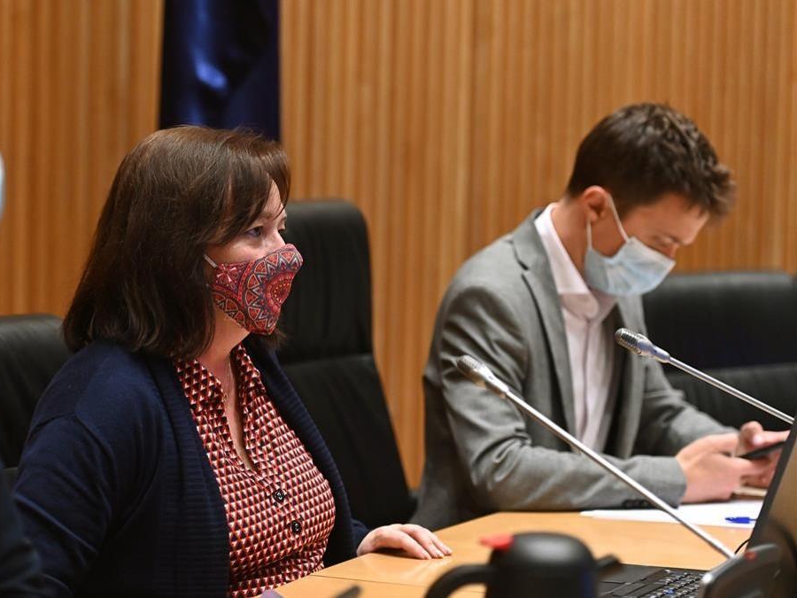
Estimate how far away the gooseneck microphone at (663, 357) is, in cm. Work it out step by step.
Edge pixels: (617, 331), (788, 424)
Actual size parallel to the image plane ≈ 33.0 cm
Apparent size = √((788 - 617)² + (424 - 331)²) = 195 px
Focal length ≈ 2780 px
Depth = focal length × actual size / apparent size = 2780 × 33.0 / 195 = 470.5 cm
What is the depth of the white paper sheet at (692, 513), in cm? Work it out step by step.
Edge pixels: (580, 514), (758, 514)
Actual size parallel to the image plane ≈ 33.4 cm
Apparent size = 758 - 580 = 178 px
Depth = focal length × actual size / apparent size = 2780 × 33.4 / 178 = 521.6 cm
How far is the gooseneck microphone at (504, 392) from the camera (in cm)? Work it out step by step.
Edge pixels: (458, 358), (731, 550)
Actual size parallel to the image plane ≈ 45.9 cm
Apparent size = √((731 - 458)² + (550 - 358)²) = 334 px
Depth = focal length × actual size / apparent size = 2780 × 45.9 / 334 = 382.0 cm
